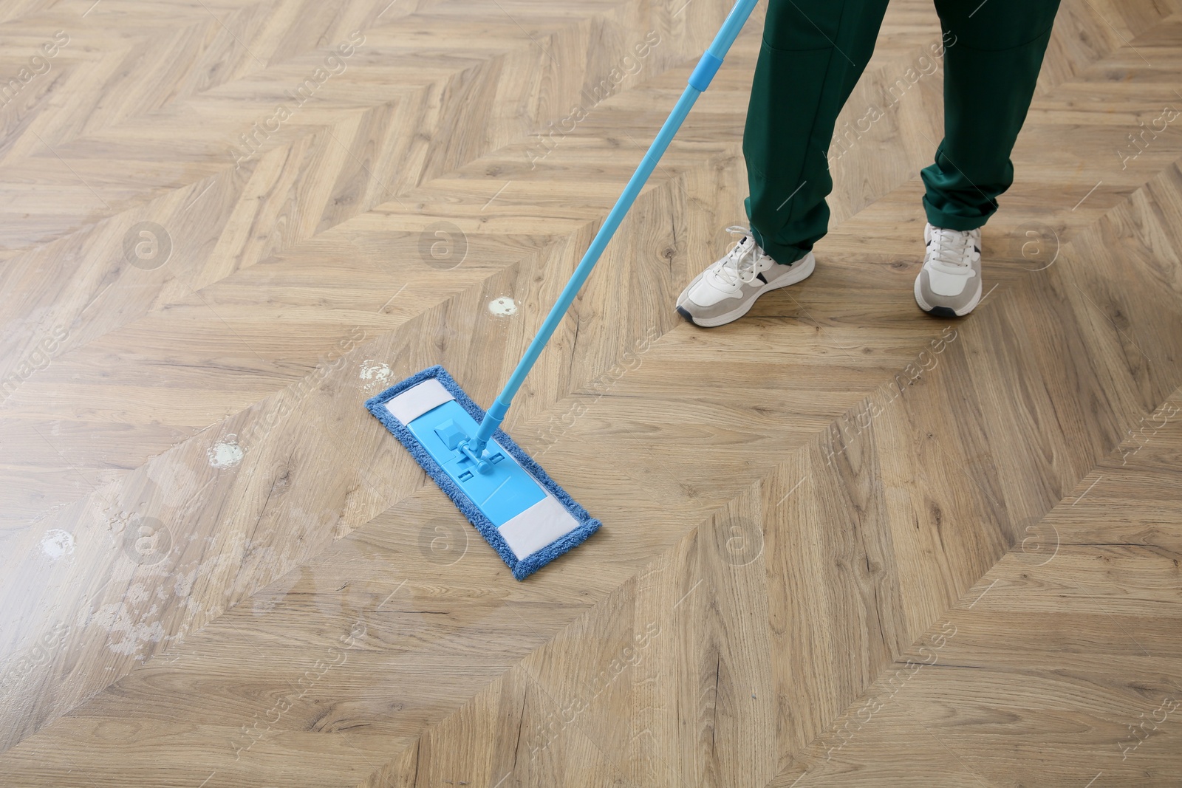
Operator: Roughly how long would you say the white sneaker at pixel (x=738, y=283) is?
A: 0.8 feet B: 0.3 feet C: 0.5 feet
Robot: A
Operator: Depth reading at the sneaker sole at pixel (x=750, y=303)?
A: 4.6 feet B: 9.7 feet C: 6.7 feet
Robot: C
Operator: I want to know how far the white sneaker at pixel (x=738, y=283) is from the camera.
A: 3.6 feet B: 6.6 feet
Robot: B
